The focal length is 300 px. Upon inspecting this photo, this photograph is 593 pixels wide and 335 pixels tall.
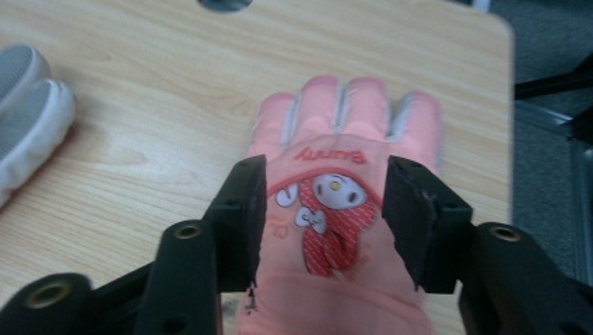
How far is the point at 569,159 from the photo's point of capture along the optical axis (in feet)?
3.142

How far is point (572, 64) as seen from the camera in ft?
3.654

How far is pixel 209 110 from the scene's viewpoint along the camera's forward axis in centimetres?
20.4

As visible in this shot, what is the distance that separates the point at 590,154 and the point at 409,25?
111.6 centimetres

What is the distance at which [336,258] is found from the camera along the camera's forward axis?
12.7 centimetres

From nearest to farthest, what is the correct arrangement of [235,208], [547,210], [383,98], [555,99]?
1. [235,208]
2. [383,98]
3. [547,210]
4. [555,99]

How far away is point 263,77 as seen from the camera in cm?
22.1

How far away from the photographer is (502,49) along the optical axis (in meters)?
0.258

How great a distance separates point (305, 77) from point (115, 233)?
0.523 feet

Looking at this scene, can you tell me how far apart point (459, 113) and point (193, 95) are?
0.629 ft

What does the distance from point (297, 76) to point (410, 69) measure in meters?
0.091

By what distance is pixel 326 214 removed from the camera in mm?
133

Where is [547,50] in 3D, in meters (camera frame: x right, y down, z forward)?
(0.953, -0.444, 1.138)

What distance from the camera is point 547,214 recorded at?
87.0cm

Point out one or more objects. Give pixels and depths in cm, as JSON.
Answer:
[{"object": "table", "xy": [140, 140], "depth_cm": 19.0}, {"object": "pink glove", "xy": [343, 210], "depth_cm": 13.2}]

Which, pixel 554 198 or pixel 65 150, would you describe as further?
pixel 554 198

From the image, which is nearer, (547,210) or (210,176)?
(210,176)

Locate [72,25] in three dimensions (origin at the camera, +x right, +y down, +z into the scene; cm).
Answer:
(-16.8, -10.8, 22.7)
